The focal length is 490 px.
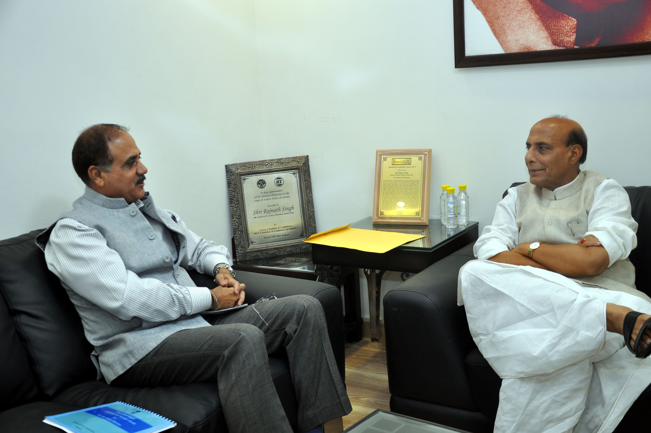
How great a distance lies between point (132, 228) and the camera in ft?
5.61

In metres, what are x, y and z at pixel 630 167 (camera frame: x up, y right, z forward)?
(0.21, 1.31, 2.12)

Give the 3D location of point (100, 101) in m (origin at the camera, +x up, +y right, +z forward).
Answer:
(0.47, -0.93, 2.04)

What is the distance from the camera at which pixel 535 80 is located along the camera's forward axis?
7.38 feet

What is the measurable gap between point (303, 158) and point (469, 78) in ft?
3.20

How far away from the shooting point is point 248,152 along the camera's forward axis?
288cm

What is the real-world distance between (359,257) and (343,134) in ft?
2.89

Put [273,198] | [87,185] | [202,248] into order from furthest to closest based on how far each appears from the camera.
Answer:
1. [273,198]
2. [202,248]
3. [87,185]

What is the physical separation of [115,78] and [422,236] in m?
1.49

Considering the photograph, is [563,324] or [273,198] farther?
[273,198]

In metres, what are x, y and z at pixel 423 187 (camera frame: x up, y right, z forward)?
(0.15, 0.49, 2.48)

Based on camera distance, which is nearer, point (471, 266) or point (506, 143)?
point (471, 266)

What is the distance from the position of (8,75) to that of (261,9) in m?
1.54

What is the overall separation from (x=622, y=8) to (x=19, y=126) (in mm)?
2382

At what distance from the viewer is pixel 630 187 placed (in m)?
1.97

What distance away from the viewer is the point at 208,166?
2588 mm

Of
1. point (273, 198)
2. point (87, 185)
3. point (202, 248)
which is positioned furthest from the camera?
point (273, 198)

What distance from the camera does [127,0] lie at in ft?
7.04

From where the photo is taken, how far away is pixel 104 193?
169 cm

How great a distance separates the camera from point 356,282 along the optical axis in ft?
9.23

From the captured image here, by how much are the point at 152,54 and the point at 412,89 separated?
1.27 meters

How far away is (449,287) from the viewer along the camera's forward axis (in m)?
1.73

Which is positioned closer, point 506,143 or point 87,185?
point 87,185
